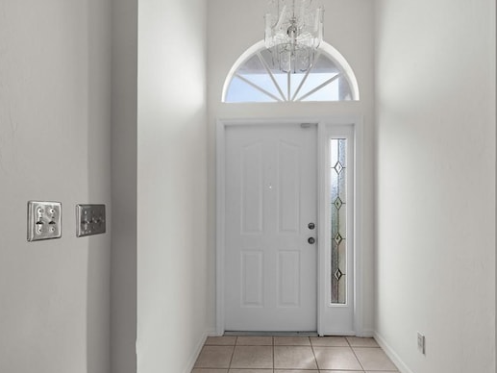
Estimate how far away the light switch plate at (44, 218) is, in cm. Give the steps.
Edge pixels: (44, 201), (44, 240)
Real span ~ 10.9 cm
Apparent span = 240 - 201 = 39 px
Focal length ~ 350 px
Depth = focal length * real span / apparent span = 350 * 10.9 / 39 = 97.8 cm
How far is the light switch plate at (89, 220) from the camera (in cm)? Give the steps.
Edge pixels: (91, 203), (91, 235)
Real span ~ 11.3 cm
Apparent span = 235 - 203 = 32 px
Depth = focal length * real span / apparent span = 350 * 11.3 / 32 = 123.6 cm
